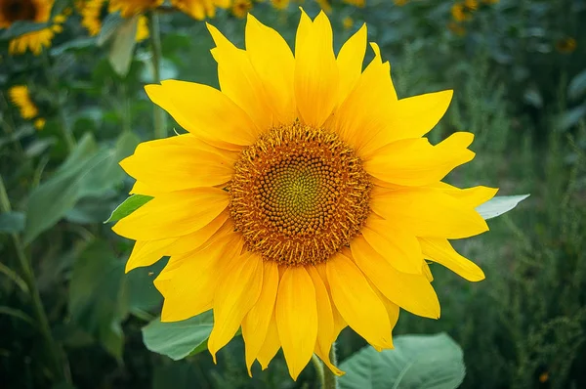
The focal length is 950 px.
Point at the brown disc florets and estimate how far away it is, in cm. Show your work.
Pixel: (299, 194)
Edge pixels: (252, 250), (343, 142)
Size in the image = √((343 − 252)² + (250 − 142)²) = 141 px
Actual size ≈ 8.3 cm
Distance = focal length × actual size / size in the image = 950 × 8.3 / 141 = 55.9 cm
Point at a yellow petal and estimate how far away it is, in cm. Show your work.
Pixel: (428, 213)
Edge pixels: (370, 200), (487, 227)
Size in the image = √((487 − 370)² + (227 − 200)²) = 120 px
Actual size ≈ 6.5 cm
Distance = focal length × actual size / size in the image = 950 × 6.5 / 120 = 51.5 cm
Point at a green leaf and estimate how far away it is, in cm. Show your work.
Pixel: (100, 296)
Edge pixels: (92, 243), (118, 361)
Size in the image = √((118 − 92)² + (361 − 243)²) = 121 px
Actual size ≈ 10.3 cm
Distance = focal length × actual size / size in the image = 950 × 10.3 / 121 = 80.9 cm
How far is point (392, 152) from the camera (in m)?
0.532
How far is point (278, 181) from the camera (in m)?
0.568
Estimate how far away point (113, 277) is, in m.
0.814
